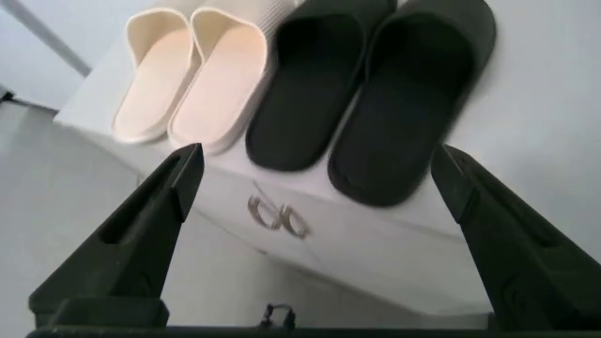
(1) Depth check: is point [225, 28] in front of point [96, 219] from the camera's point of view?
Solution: Yes
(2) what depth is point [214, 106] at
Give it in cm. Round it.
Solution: 35 centimetres
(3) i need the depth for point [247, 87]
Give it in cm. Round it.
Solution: 35 centimetres
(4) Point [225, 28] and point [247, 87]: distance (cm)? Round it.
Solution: 10 centimetres
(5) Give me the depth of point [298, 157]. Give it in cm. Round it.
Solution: 30 centimetres
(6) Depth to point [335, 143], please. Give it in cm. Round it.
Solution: 30 centimetres
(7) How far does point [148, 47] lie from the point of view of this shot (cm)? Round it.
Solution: 42 centimetres
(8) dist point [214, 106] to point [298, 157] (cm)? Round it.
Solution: 12 centimetres
